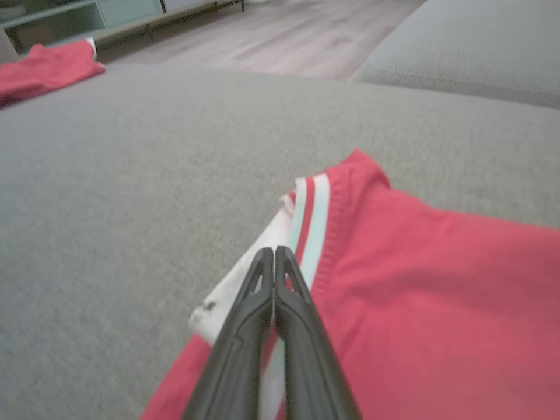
What is the distance between the camera and the point at (338, 60)?
A) 76.7 centimetres
B) 150.3 centimetres
B)

The point at (265, 125) nearer to the lens than the point at (118, 392)?
A) Yes
B) No
B)

Does the point at (94, 95) lie beyond 70 centimetres of the camera?
A) No
B) Yes
A)

Which sits in front relative to the camera, the point at (410, 219) or the point at (39, 76)?
A) the point at (39, 76)
B) the point at (410, 219)
B)

